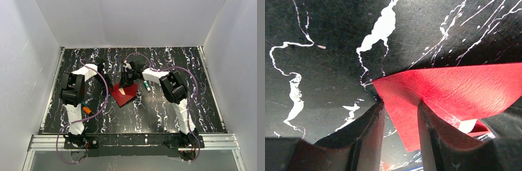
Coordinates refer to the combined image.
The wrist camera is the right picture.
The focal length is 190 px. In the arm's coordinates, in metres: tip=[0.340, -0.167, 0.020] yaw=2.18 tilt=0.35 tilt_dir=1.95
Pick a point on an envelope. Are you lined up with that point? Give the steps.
Envelope: pixel (467, 89)
Going straight down, the gripper lands at: (399, 101)
Offset right in the image ≈ 0.054 m
Offset up in the image ≈ 0.002 m
Image right, in the arm's axes = (cos(yaw), sin(yaw)) = (cos(2.18), sin(2.18)) = (-0.572, 0.820)
Image up, in the arm's axes = (-sin(yaw), cos(yaw)) = (-0.820, -0.572)
Move = offset right * image right + offset up * image up = 0.054 * (-0.572, 0.820) + 0.002 * (-0.820, -0.572) = (-0.033, 0.043) m
New position = tip + move = (0.340, -0.167) + (-0.033, 0.043) = (0.307, -0.124) m
Distance to move = sqrt((-0.033)^2 + 0.043^2) = 0.054 m
Lined up (within 0.02 m)? 0.054 >= 0.02, so no
